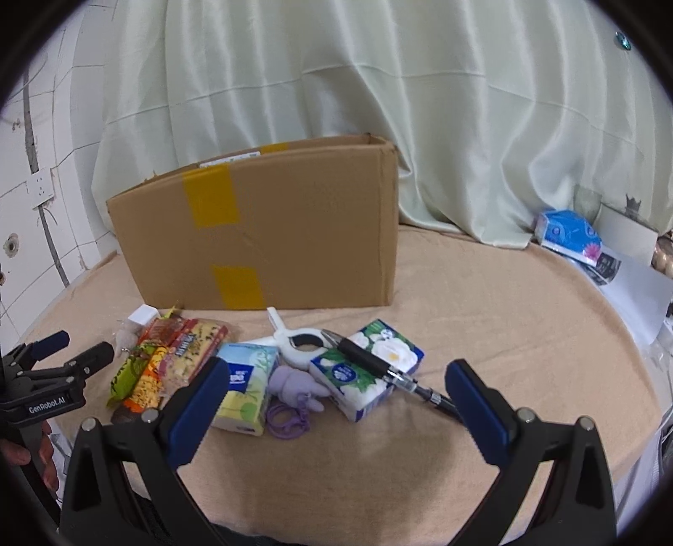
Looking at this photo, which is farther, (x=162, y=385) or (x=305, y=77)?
(x=305, y=77)

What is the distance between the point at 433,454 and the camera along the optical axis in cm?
13.5

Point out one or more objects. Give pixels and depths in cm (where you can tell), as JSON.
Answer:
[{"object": "floral tissue pack", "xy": [366, 370], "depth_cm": 16.9}, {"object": "blue tissue pack", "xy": [568, 235]}, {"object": "black pen", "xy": [391, 372], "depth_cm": 16.1}, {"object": "purple plush keyring", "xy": [297, 389]}, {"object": "white clamp", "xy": [301, 342], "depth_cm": 22.4}]

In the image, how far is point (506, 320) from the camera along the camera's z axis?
0.233 metres

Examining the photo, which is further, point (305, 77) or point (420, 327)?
point (305, 77)

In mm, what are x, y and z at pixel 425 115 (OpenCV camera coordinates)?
(141, -277, 337)

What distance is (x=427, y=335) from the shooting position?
0.753ft

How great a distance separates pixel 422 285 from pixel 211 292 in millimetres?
246

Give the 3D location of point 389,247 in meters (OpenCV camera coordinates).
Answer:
(0.047, -0.034, 0.233)

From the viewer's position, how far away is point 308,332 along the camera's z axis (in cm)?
22.3

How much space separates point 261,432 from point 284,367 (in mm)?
53

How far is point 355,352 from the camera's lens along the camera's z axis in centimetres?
17.0

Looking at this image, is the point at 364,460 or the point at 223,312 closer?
the point at 364,460

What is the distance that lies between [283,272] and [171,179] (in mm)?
148

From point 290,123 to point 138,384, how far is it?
455 mm

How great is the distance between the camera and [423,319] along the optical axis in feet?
0.816

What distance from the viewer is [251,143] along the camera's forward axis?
0.404 metres

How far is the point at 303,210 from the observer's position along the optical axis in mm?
211
